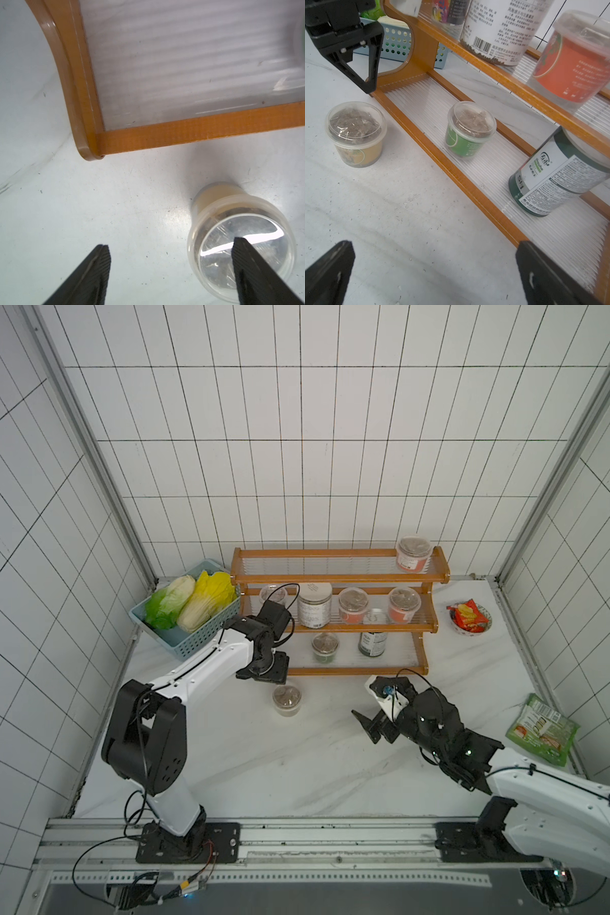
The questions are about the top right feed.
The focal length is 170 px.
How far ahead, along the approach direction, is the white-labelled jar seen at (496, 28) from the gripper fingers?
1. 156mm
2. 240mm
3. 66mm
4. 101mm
1. 156mm
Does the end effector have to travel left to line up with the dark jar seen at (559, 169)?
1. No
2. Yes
1. No
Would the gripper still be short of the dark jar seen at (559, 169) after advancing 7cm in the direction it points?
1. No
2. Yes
2. Yes
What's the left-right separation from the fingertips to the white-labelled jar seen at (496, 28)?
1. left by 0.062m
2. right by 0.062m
2. right by 0.062m
